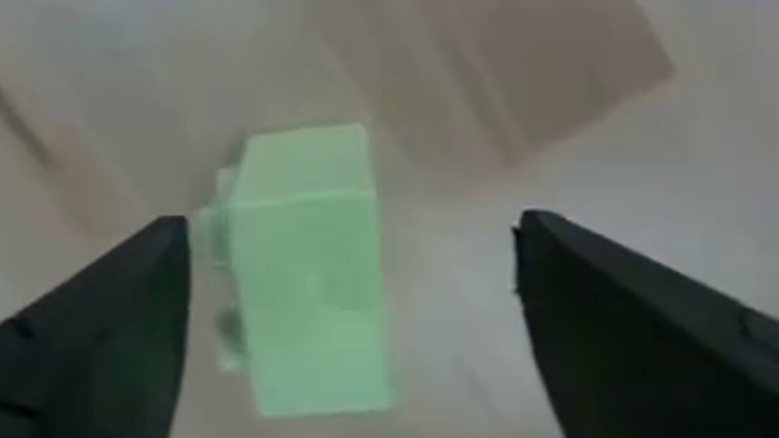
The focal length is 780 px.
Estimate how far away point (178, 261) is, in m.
0.096
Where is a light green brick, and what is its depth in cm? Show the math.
Pixel: (311, 273)
Endpoints: (232, 277), (378, 266)
Size in the image = sqrt((378 - 232)^2 + (277 - 266)^2) = 146 px
Real size: about 2.0 cm
Distance = focal length * real size / size in the image = 780 * 2.0 / 146 = 10.7 cm
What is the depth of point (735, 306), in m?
0.076
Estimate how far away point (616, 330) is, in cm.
8.0
